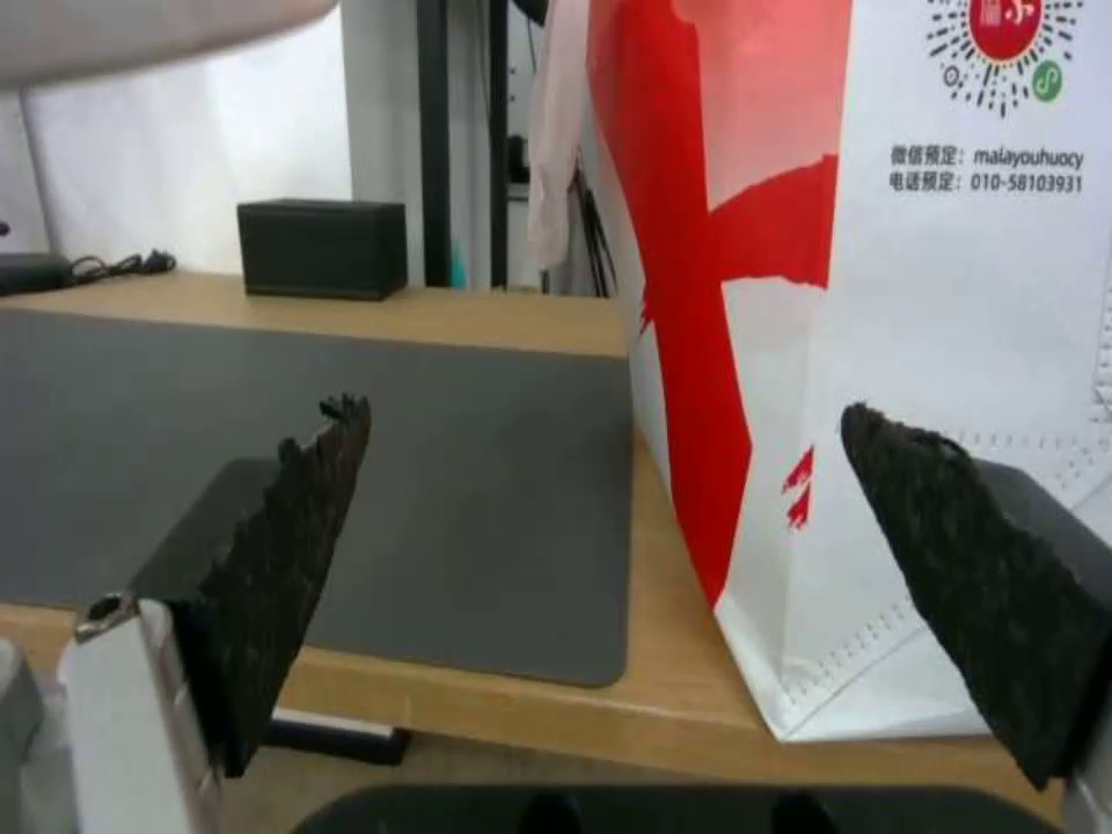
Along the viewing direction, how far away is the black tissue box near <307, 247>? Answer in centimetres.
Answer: Looks like 79.2cm.
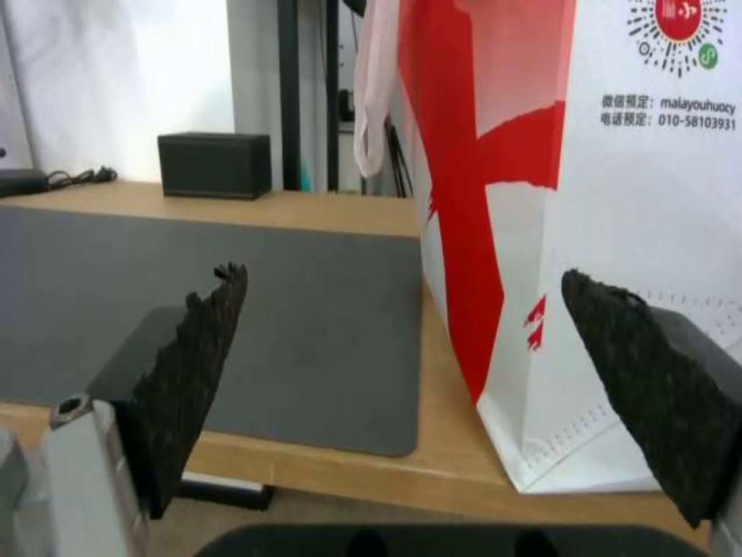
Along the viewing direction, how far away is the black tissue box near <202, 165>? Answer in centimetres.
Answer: Looks like 79.1cm.
